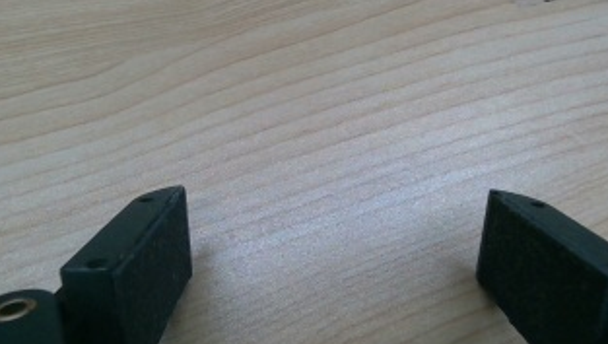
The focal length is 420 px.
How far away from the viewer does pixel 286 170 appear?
123mm

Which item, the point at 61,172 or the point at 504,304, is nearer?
the point at 504,304

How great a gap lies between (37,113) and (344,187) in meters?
0.098

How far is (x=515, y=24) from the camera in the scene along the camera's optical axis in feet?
0.513

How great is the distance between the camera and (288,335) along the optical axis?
0.328ft

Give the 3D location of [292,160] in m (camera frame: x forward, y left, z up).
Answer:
(0.124, 0.004, 0.003)

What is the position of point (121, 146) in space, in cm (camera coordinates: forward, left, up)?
(12.5, 5.4, 0.7)

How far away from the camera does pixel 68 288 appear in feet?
0.196

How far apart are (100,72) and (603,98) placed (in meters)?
0.166

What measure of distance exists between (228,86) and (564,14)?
12.7 cm

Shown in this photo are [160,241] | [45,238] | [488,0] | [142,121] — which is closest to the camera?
[160,241]

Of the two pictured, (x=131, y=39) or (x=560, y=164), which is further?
(x=131, y=39)

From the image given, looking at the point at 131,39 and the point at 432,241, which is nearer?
the point at 432,241

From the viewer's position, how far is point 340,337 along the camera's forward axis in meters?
0.100

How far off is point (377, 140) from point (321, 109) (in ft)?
0.067

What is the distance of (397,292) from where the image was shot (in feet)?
0.348

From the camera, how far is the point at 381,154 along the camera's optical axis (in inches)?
4.98

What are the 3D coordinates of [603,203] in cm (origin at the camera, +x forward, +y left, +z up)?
(12.0, -8.5, -0.9)

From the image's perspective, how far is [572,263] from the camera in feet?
0.222

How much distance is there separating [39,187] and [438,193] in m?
0.113

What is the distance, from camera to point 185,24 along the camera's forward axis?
152 millimetres

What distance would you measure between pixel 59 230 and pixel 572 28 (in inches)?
7.18

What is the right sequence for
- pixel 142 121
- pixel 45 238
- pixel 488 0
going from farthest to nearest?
pixel 488 0 → pixel 142 121 → pixel 45 238
